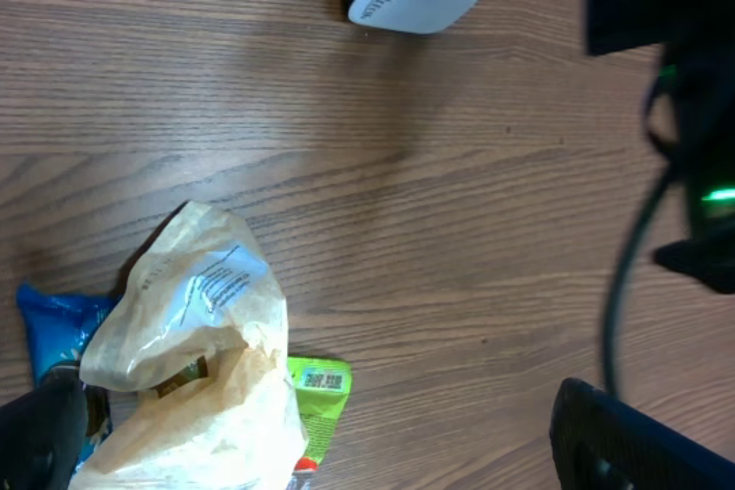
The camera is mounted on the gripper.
| forward gap from the jaw tips along the tool axis to the green packet seen at 320,374 | 186 mm. |
| end effector lateral offset to the green packet seen at 320,374 | 7 mm to the right. |
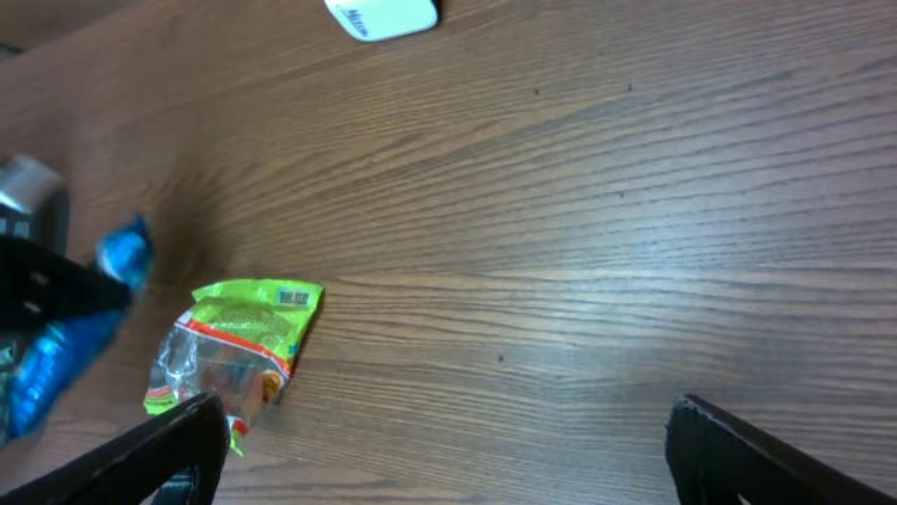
| forward gap from the jaw tips along the tool axis to the green packet seen at 229,349 | 238 mm. |
| end effector lateral offset to the green packet seen at 229,349 | 183 mm to the left. |
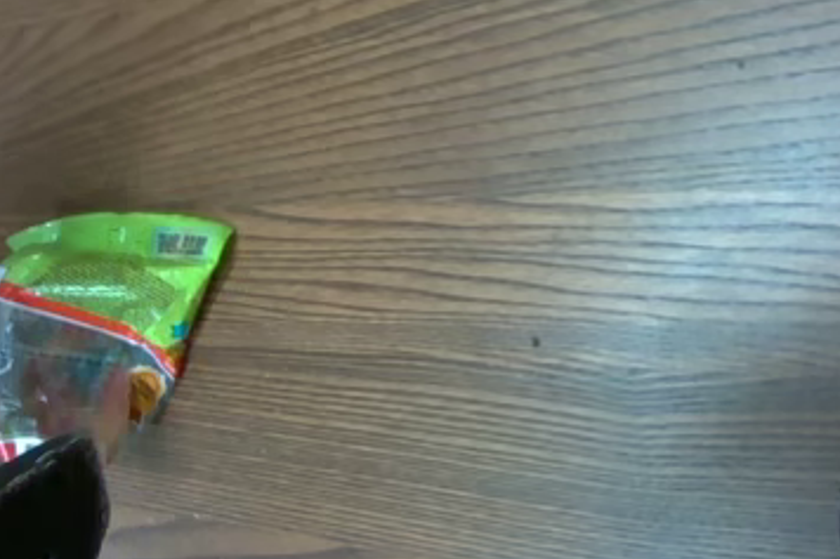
| forward gap from the jaw tips along the tool axis to the green packet seen at 64,350 | 237 mm. |
| end effector lateral offset to the green packet seen at 64,350 | 202 mm to the left. |
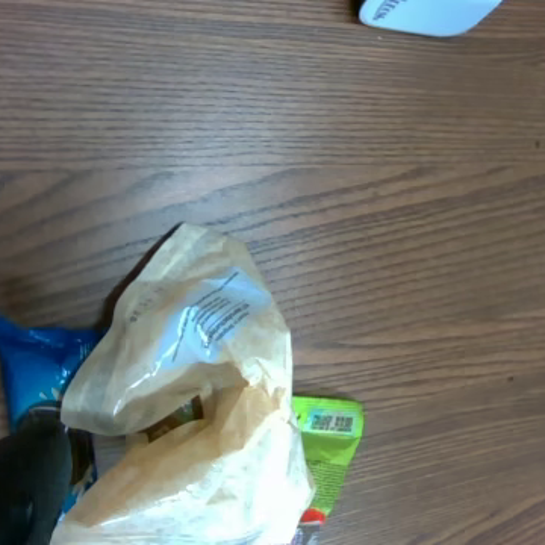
| forward gap from the jaw tips along the tool axis to the green packet seen at 330,417 | 186 mm. |
| end effector lateral offset to the green packet seen at 330,417 | 7 mm to the right. |
